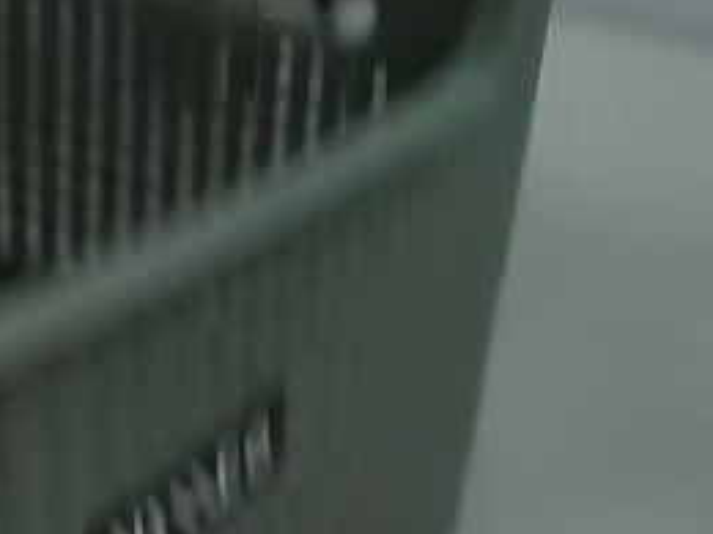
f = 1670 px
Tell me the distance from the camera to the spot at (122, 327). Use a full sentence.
The depth of the spot at (122, 327) is 255 millimeters.
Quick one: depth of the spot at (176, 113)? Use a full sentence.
Measured from the camera, the spot at (176, 113) is 492 millimeters away.
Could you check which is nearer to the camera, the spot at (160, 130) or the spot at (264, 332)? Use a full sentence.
Comparing the spot at (160, 130) and the spot at (264, 332), the smaller distance from the camera belongs to the spot at (264, 332).
